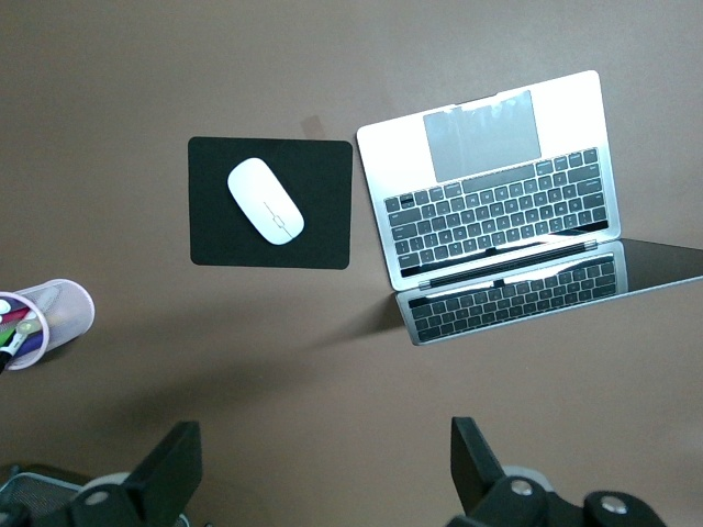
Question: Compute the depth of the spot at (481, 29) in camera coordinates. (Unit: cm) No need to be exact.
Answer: About 51 centimetres

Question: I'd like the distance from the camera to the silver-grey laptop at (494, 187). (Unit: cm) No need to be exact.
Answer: About 53 centimetres

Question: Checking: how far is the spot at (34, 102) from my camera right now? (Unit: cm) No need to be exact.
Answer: About 52 centimetres

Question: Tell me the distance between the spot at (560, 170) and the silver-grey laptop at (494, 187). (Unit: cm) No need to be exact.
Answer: About 8 centimetres

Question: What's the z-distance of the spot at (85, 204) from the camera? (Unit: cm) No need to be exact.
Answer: About 54 centimetres

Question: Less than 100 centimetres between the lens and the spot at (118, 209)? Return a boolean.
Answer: True

